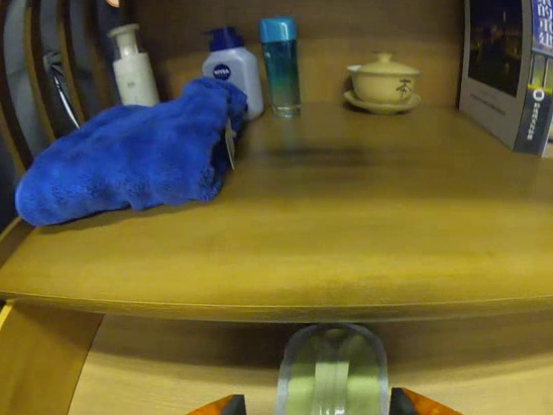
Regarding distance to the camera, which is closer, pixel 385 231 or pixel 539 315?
pixel 385 231

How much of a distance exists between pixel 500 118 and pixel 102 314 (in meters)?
0.47

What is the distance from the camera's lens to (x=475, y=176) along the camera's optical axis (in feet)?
0.72

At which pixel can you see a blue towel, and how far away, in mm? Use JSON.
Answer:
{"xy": [128, 159], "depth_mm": 191}

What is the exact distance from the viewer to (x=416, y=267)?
145 mm

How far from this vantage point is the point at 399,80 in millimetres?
320

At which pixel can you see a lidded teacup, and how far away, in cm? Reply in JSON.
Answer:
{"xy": [382, 82], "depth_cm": 32.6}

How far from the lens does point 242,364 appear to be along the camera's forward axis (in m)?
0.23

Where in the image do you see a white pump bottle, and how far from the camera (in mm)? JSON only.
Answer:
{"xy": [132, 65], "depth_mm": 335}

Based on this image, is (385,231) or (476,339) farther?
(476,339)

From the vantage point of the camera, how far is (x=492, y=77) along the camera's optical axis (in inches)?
11.10

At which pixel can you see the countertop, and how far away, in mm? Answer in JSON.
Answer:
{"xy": [369, 238], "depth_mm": 168}

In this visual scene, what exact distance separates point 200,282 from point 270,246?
4.3 cm

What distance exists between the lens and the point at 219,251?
6.94 inches

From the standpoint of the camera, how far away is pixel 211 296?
14.8cm

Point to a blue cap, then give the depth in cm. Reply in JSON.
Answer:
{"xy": [226, 38], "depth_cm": 32.6}

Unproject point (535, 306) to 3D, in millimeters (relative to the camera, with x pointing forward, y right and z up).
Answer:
(115, 123, -48)

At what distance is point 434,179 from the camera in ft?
0.72

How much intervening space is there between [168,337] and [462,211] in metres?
0.27

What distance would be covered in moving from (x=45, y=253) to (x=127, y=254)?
86 mm

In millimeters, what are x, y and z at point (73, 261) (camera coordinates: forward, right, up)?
(190, -138, -33)

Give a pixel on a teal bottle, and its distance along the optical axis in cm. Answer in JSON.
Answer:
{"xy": [280, 65], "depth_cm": 34.2}

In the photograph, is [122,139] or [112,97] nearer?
[122,139]
